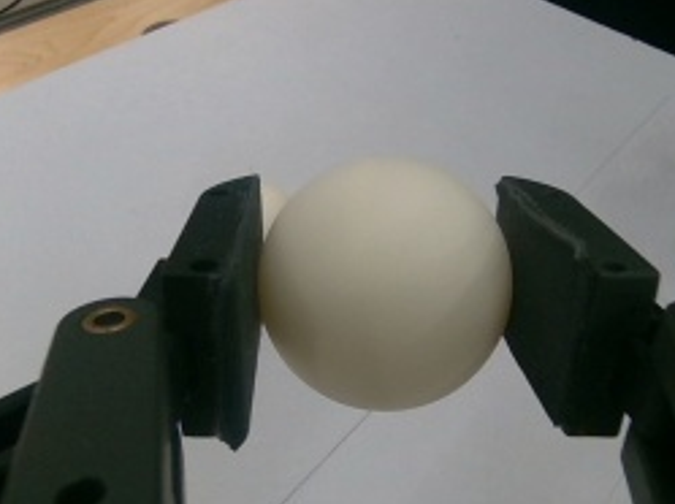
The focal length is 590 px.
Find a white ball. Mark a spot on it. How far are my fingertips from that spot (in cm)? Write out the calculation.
Where the fingertips would meet: at (367, 251), depth ≈ 10.8 cm
White ball: at (383, 277), depth ≈ 9.4 cm
Forward = object depth − fingertip depth = 9.4 − 10.8 = -1.4 cm
Right of the fingertips ≈ 0.2 cm
Down from the fingertips ≈ 0.5 cm
Total distance = √(forward² + right² + down²) = √((-1.4)² + 0.2² + 0.5²) = 1.5 cm
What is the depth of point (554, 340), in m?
0.09
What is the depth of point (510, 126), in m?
0.38
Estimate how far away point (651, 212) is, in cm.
34.1
